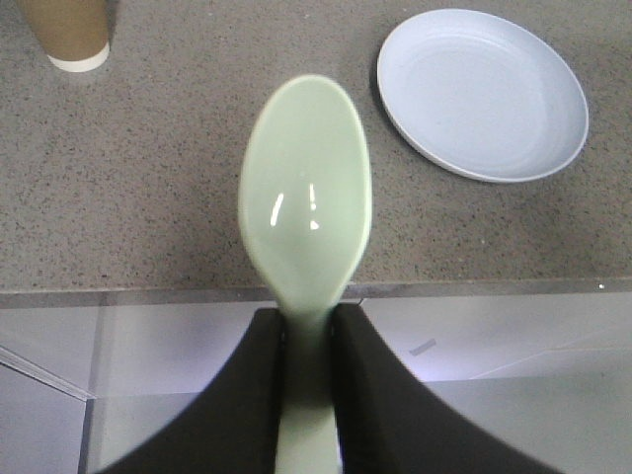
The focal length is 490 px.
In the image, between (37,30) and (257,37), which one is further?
(257,37)

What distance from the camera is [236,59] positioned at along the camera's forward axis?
0.51 meters

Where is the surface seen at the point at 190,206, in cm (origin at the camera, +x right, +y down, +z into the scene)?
(-10.0, -0.9, 42.3)

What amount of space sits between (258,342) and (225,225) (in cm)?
32.9

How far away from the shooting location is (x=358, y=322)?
10.5 centimetres

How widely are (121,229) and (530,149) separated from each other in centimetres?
39.9

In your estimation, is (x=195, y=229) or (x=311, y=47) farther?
(x=311, y=47)

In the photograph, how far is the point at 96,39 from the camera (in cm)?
46.1

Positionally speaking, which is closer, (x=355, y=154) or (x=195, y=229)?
(x=355, y=154)

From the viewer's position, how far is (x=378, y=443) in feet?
0.21

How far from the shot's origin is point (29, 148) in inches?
16.87

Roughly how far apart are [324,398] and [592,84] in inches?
23.00

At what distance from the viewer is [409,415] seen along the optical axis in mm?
72

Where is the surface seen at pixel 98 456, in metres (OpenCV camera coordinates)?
(-0.412, 0.474, 0.977)

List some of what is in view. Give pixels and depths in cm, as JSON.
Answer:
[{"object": "spoon", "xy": [305, 188], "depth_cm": 12.6}, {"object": "countertop", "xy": [148, 178], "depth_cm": 43.0}]

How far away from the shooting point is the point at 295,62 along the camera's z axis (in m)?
0.52

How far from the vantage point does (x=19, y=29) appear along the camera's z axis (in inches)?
19.34

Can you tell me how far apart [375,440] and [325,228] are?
0.06 m
